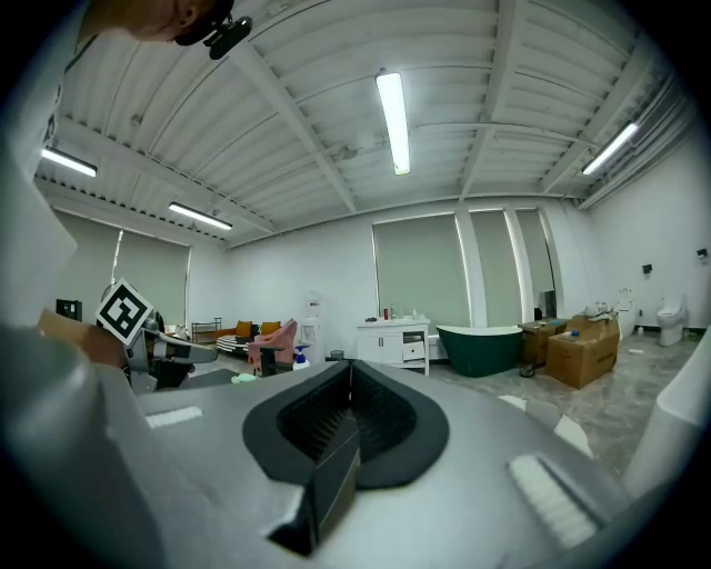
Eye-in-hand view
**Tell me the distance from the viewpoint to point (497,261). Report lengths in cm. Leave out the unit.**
230.6

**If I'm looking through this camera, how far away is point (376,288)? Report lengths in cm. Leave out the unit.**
283.6

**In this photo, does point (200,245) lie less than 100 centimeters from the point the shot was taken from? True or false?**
false

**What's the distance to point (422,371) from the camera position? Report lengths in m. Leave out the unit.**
2.109

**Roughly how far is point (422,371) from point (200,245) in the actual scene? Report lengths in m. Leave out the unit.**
5.343

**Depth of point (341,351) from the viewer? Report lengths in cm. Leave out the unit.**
264.7

